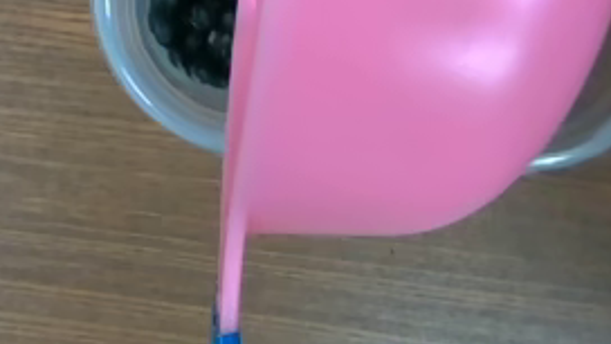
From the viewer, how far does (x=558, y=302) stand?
1.010 ft

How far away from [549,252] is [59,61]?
0.666ft

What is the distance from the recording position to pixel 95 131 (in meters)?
0.255

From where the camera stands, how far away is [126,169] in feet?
0.855

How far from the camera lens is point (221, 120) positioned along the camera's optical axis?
0.194 m

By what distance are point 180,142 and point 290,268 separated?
0.065 meters

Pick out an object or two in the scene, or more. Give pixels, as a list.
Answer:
- clear tub [133, 55]

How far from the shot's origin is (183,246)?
0.890 feet

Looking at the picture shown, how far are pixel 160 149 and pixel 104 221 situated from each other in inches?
1.34

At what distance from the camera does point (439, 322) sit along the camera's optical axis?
30.0 cm

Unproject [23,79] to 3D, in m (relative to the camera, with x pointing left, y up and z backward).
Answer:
(0.099, 0.032, -0.246)

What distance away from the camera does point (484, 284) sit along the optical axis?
0.983 feet

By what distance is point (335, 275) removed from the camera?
0.939 ft

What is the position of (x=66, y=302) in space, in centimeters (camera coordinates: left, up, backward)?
(9.0, -4.9, -26.7)
